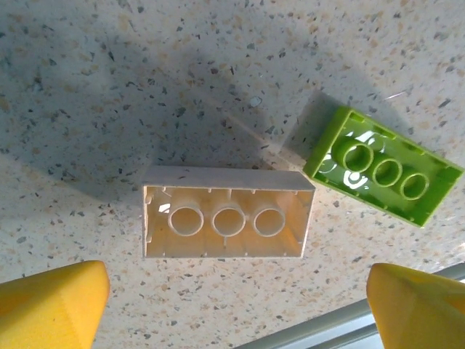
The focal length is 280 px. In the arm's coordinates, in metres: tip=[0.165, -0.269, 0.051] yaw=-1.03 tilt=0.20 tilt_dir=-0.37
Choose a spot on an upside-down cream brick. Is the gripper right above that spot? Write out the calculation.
Upside-down cream brick: pixel (229, 222)
Where the gripper would land: (228, 243)
Offset right in the picture ≈ 0.001 m
Offset up in the picture ≈ 0.007 m
Picture right, in the arm's axes = (cos(yaw), sin(yaw)) = (cos(-1.03), sin(-1.03)) = (0.515, -0.857)
Picture up, in the arm's axes = (-sin(yaw), cos(yaw)) = (0.857, 0.515)
Move = offset right × picture right + offset up × picture up = 0.001 × (0.515, -0.857) + 0.007 × (0.857, 0.515) = (0.007, 0.003) m
New position = tip + move = (0.165, -0.269) + (0.007, 0.003) = (0.172, -0.266) m
Distance to move = √(0.007² + 0.003²) = 0.008 m
Lined up (within 0.02 m)? 0.008 < 0.02, so yes
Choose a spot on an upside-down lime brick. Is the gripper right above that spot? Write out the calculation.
Upside-down lime brick: pixel (383, 166)
Where the gripper would land: (228, 243)
Offset right in the picture ≈ 0.069 m
Offset up in the picture ≈ 0.025 m
Picture right, in the arm's axes = (cos(yaw), sin(yaw)) = (cos(-1.03), sin(-1.03)) = (0.515, -0.857)
Picture up, in the arm's axes = (-sin(yaw), cos(yaw)) = (0.857, 0.515)
Move = offset right × picture right + offset up × picture up = 0.069 × (0.515, -0.857) + 0.025 × (0.857, 0.515) = (0.057, -0.046) m
New position = tip + move = (0.165, -0.269) + (0.057, -0.046) = (0.222, -0.315) m
Distance to move = √(0.057² + (-0.046)²) = 0.073 m
Lined up (within 0.02 m)? 0.073 ≥ 0.02, so no
